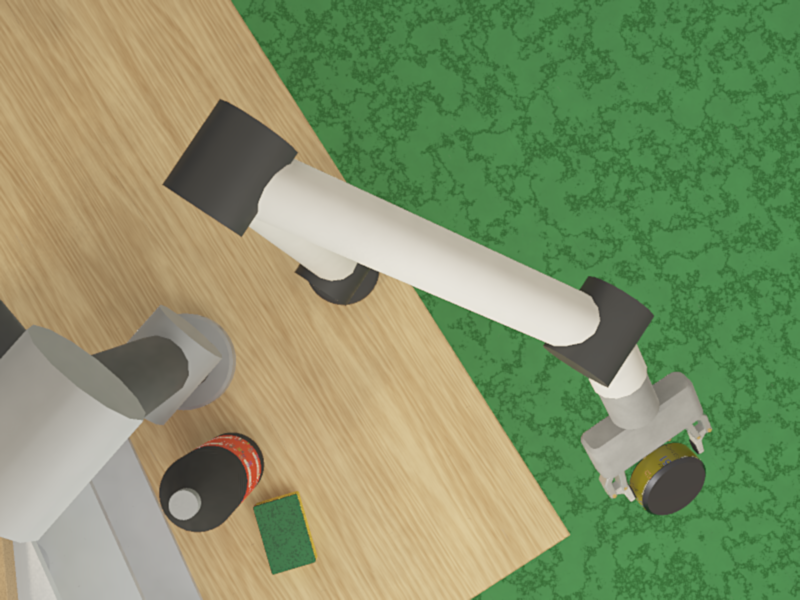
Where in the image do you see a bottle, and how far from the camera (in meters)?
(211, 482), 1.044 meters

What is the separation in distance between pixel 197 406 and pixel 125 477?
14.1 centimetres

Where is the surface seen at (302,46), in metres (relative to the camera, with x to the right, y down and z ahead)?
(-0.230, -0.597, 2.270)

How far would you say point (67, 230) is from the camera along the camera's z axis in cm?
131.8

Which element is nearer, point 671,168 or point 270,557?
point 270,557

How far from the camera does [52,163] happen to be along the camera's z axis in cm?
132.1

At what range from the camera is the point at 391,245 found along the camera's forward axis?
0.812 metres

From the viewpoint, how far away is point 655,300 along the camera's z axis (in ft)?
7.408

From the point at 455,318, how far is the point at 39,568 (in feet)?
4.780

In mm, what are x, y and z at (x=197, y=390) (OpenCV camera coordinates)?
(-268, 120, 1277)

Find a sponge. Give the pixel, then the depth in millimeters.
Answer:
[285, 532], 1277 millimeters

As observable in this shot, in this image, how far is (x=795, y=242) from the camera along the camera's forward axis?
89.25 inches

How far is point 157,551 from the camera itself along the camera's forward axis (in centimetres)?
129.3

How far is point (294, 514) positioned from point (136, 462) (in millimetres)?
225

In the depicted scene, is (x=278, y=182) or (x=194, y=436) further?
(x=194, y=436)

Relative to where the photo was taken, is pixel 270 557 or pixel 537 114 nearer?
pixel 270 557

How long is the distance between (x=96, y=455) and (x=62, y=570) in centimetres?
53.7

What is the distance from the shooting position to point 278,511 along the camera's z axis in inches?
50.32

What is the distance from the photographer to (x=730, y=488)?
224.4 cm
